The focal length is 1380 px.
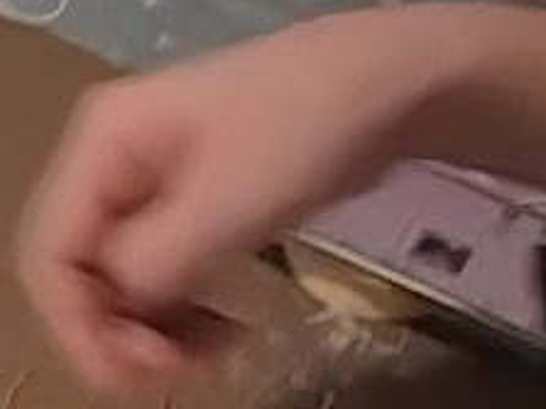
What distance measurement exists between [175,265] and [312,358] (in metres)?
0.202

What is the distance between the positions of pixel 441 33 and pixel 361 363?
8.34 inches

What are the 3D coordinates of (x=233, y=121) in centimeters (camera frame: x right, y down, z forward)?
(-1.0, -2.2, 36.7)

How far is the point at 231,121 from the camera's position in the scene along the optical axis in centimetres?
36.7

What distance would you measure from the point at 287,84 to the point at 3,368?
213 mm

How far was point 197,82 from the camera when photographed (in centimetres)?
37.4

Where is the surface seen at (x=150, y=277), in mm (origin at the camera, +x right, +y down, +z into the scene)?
(-33, 20, 370)

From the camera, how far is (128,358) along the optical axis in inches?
15.40

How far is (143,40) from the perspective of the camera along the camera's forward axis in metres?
0.740

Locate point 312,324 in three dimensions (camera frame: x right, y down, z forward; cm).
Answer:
(1.6, 4.9, 57.1)

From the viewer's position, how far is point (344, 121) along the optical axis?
0.372 metres

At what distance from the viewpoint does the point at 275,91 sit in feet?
1.217

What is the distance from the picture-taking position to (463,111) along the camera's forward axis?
1.292 feet

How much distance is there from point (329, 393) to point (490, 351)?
71mm

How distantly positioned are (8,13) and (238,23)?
0.127m

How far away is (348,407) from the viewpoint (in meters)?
0.545

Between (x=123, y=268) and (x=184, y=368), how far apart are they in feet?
0.129

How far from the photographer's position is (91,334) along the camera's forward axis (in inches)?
15.10
